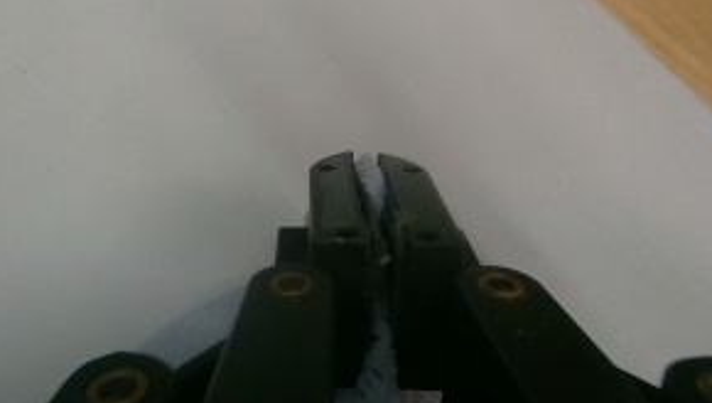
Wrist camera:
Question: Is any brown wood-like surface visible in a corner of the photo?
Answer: Yes, at the top right.

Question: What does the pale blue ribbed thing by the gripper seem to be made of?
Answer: Fabric.

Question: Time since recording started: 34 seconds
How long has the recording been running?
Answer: The recording has been running for 34 seconds.

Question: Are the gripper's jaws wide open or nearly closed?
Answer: Nearly closed.

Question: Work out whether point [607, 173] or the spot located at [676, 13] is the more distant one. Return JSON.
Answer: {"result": "spot located at [676, 13]"}

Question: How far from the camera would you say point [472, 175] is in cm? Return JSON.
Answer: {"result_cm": 14.6}

